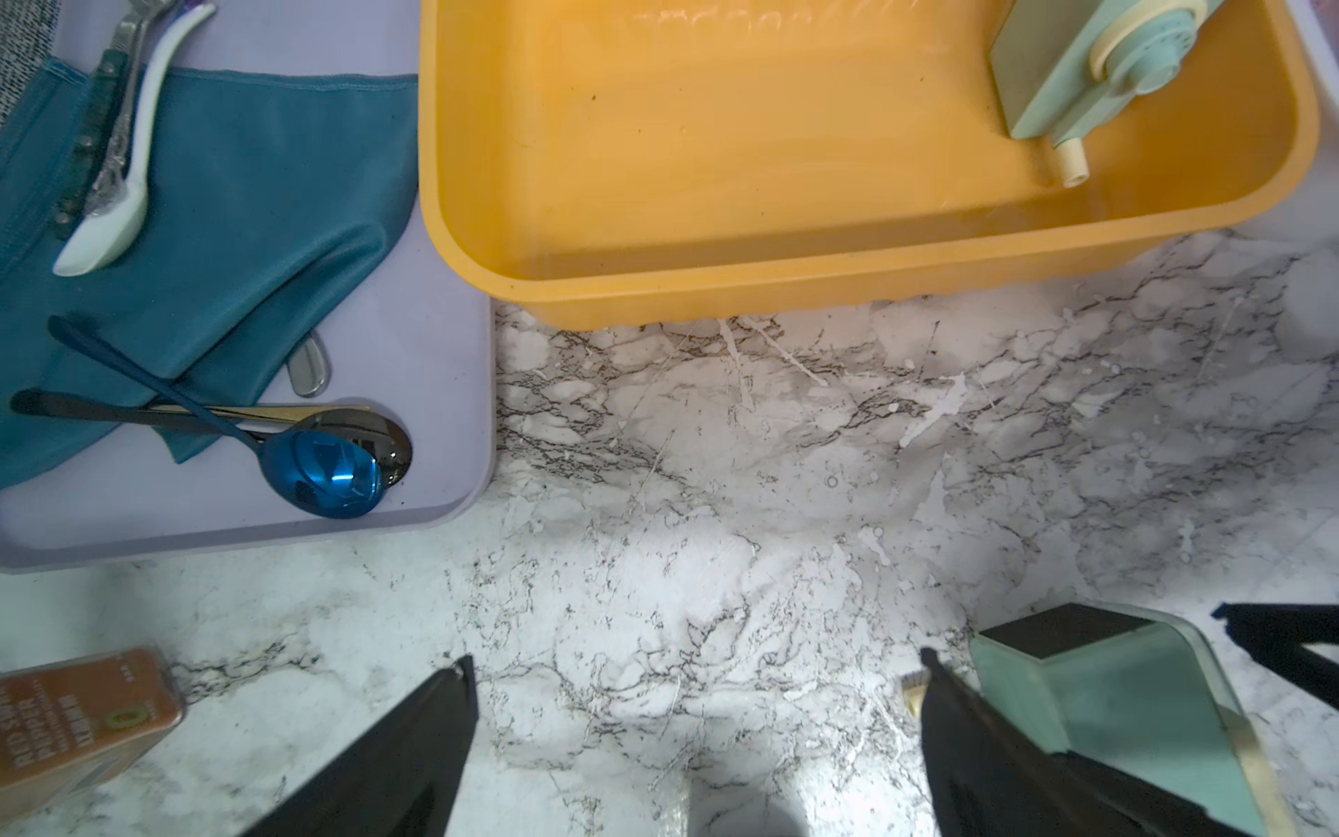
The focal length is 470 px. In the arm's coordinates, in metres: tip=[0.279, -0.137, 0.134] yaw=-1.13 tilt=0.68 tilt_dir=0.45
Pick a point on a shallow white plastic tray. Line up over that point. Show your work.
Shallow white plastic tray: pixel (406, 338)
Going straight down, the gripper lands at: (689, 600)
Error right in the image: about -0.148 m
Error up in the image: about 0.124 m
Image right, in the arm's axes = (cos(yaw), sin(yaw)) = (cos(-1.13), sin(-1.13)) = (0.427, -0.904)
Image up, in the arm's axes = (-sin(yaw), cos(yaw)) = (0.904, 0.427)
Move = error right * image right + error up * image up = -0.148 * (0.427, -0.904) + 0.124 * (0.904, 0.427) = (0.049, 0.187) m
New position = tip + move = (0.279, -0.137) + (0.049, 0.187) = (0.328, 0.050) m
Length of the move = sqrt(0.049^2 + 0.187^2) = 0.193 m
Lined up before moving (within 0.02 m)? 0.193 >= 0.02, so no
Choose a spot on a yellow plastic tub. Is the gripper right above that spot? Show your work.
Yellow plastic tub: pixel (676, 158)
Going straight down, the gripper lands at: (689, 600)
Error right in the image: about -0.004 m
Error up in the image: about 0.219 m
Image right, in the arm's axes = (cos(yaw), sin(yaw)) = (cos(-1.13), sin(-1.13)) = (0.427, -0.904)
Image up, in the arm's axes = (-sin(yaw), cos(yaw)) = (0.904, 0.427)
Move = error right * image right + error up * image up = -0.004 * (0.427, -0.904) + 0.219 * (0.904, 0.427) = (0.196, 0.097) m
New position = tip + move = (0.279, -0.137) + (0.196, 0.097) = (0.475, -0.040) m
Length of the move = sqrt(0.196^2 + 0.097^2) = 0.219 m
Lined up (within 0.02 m)? 0.219 >= 0.02, so no
